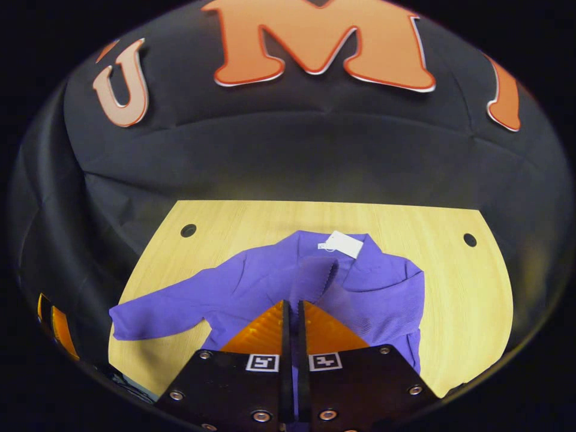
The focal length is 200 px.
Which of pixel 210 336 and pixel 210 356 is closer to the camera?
pixel 210 356

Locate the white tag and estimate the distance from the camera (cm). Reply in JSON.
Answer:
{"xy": [341, 244], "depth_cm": 43.9}

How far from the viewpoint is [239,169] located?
17.99 inches

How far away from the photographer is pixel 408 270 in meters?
0.361

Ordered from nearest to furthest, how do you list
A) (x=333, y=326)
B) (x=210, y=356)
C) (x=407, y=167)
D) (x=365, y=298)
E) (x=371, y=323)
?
1. (x=210, y=356)
2. (x=333, y=326)
3. (x=371, y=323)
4. (x=365, y=298)
5. (x=407, y=167)

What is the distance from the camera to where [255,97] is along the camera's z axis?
27.5 cm

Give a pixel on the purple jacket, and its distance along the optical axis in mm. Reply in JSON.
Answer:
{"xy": [262, 282], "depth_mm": 372}

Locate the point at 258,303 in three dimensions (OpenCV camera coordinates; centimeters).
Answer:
(-5.8, 19.2, 33.5)

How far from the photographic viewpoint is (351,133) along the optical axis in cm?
32.2

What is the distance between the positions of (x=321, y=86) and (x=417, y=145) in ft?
0.762

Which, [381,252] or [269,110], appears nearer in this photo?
[269,110]

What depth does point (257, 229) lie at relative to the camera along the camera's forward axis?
1.689 ft

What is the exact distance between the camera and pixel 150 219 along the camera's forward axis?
2.230ft

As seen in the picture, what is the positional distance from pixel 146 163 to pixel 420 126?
2.288 ft

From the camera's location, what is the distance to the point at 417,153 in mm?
325

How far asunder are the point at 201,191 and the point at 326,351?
1.939 feet

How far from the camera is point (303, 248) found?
44.4 cm

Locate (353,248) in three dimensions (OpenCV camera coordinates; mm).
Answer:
(153, 85, 425)

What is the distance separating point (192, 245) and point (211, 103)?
0.412 metres
